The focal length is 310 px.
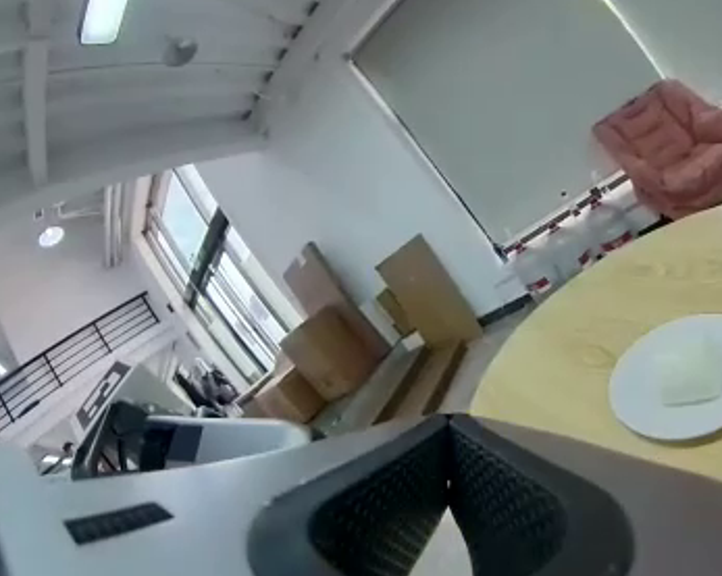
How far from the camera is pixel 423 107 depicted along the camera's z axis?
213.0cm

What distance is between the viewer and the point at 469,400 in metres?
1.75

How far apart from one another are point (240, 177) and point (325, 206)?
4.002 feet

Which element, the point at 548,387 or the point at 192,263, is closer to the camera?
the point at 548,387

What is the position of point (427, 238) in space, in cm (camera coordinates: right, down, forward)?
(52.8, -40.5, 249.0)

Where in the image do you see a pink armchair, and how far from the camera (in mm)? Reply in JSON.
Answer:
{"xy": [671, 150], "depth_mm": 1101}

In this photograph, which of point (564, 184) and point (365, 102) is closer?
point (564, 184)

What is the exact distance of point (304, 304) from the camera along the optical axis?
3.24 metres

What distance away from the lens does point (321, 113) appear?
2556 millimetres

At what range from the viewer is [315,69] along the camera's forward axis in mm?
2408

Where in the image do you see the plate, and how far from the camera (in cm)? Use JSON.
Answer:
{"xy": [687, 373], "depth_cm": 17.4}

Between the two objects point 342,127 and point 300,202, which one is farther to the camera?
point 300,202

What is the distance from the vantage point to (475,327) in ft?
8.13

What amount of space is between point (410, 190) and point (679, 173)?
1840 millimetres

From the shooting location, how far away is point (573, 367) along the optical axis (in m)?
0.31

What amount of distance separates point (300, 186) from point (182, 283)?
445.2cm

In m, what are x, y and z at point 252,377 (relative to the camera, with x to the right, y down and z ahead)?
(-2.129, 1.719, 6.205)

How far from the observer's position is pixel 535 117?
171.0cm

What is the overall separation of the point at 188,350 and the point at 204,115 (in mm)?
5120
